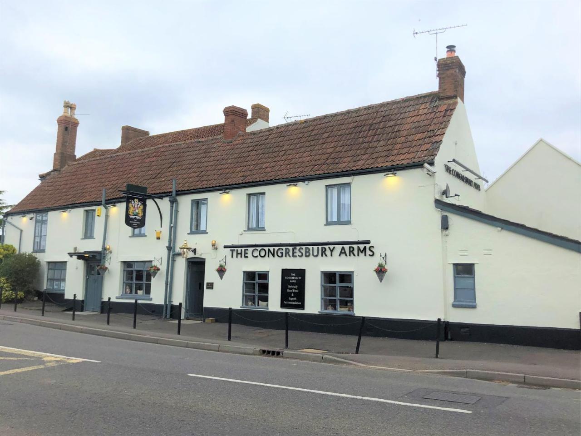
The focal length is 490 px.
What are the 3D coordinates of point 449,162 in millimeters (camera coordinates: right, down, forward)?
(5319, -1849, 16406)

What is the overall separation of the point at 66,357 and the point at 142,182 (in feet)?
43.5

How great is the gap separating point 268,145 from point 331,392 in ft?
45.0

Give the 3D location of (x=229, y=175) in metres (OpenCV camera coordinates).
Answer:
(-2.45, -1.70, 19.77)

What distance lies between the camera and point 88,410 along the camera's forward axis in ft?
21.9

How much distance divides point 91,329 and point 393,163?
36.7 feet

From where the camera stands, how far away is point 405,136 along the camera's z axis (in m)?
16.5

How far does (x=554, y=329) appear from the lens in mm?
12852

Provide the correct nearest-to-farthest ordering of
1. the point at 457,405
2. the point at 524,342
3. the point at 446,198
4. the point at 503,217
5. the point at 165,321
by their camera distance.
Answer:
1. the point at 457,405
2. the point at 524,342
3. the point at 446,198
4. the point at 165,321
5. the point at 503,217

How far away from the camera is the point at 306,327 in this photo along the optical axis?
16875mm

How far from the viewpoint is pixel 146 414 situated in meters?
6.55

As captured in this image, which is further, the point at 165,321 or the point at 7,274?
the point at 7,274

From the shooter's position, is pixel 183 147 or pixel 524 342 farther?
pixel 183 147

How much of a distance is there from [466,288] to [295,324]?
597 centimetres

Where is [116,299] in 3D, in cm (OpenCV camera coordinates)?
(-781, 364, 2195)

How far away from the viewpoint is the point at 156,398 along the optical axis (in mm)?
7379

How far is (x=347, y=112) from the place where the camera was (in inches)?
769

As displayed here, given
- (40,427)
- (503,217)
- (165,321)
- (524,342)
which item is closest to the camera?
(40,427)

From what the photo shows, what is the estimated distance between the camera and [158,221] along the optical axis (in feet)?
69.4

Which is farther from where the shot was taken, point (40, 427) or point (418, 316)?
point (418, 316)

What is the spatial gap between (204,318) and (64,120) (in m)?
17.6

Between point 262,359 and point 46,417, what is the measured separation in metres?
6.11

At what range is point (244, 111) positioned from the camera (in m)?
23.7
